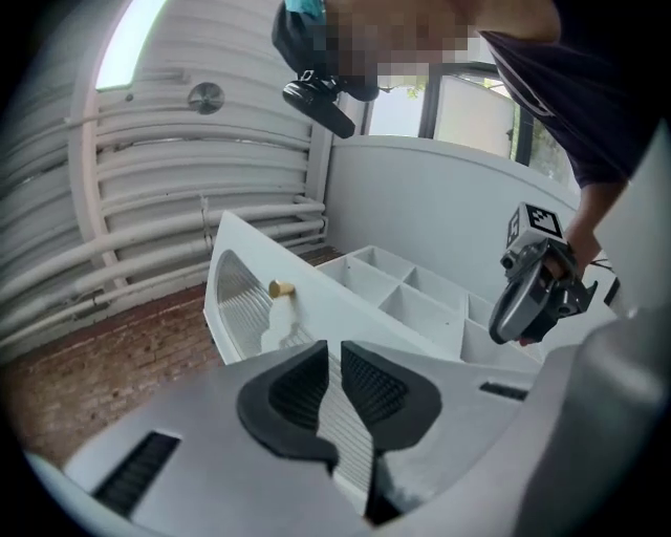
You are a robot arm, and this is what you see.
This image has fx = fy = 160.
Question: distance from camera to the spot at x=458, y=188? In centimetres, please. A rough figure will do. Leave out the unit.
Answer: 84

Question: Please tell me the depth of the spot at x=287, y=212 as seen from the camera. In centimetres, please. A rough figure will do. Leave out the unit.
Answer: 114

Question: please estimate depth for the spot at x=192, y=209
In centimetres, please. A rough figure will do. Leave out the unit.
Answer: 91

